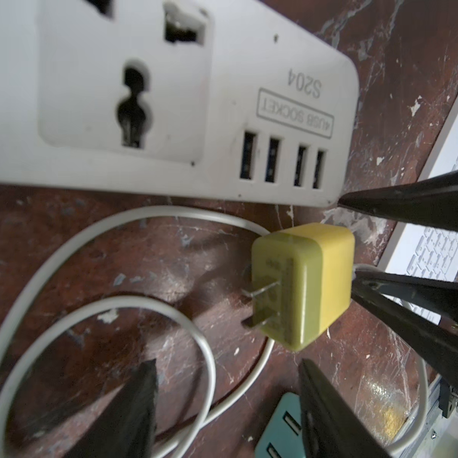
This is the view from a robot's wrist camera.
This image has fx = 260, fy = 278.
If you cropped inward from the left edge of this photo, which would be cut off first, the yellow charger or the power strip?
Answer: the power strip
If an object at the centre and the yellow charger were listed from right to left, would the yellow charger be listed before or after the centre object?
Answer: before
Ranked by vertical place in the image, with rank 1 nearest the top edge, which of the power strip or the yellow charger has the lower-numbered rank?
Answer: the power strip
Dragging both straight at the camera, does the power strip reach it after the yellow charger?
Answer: no
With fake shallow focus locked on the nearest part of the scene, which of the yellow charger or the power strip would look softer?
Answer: the yellow charger
